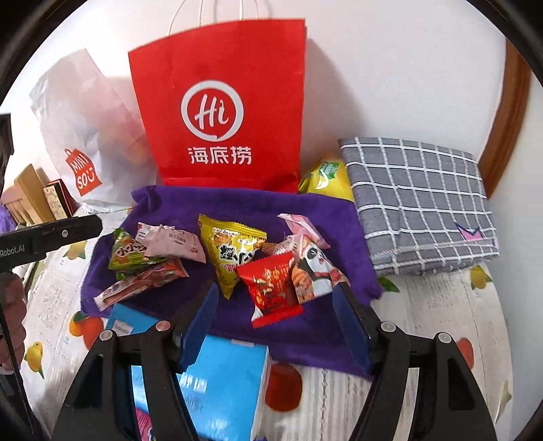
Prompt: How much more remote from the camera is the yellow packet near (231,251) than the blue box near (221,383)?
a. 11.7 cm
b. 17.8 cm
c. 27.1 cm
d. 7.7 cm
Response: d

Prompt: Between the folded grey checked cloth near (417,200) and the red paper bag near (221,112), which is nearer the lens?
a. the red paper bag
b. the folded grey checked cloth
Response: a

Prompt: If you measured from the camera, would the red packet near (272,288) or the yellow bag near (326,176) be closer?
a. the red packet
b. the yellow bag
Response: a

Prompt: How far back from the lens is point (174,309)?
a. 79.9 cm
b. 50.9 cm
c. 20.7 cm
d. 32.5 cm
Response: c

